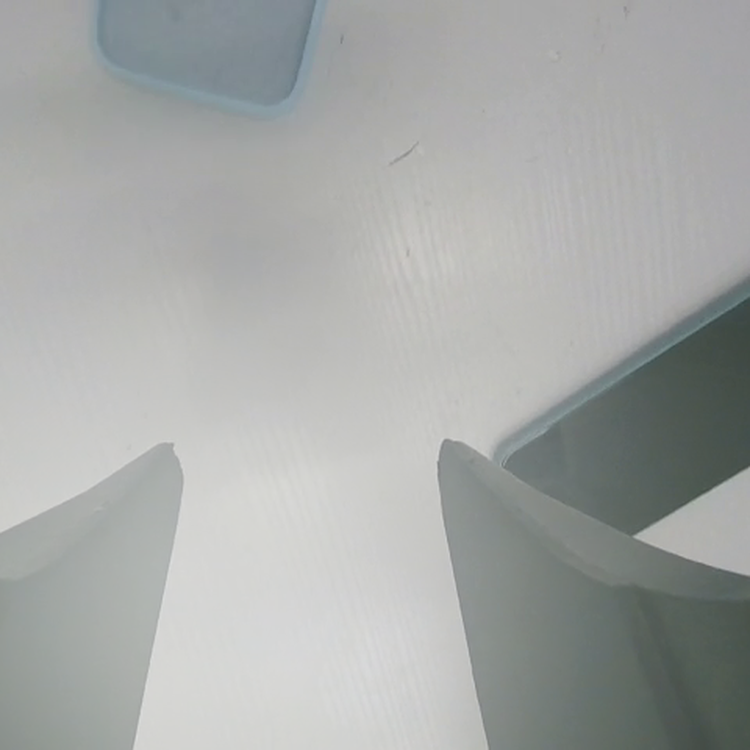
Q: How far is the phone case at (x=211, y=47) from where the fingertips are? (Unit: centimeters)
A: 15.9 centimetres.
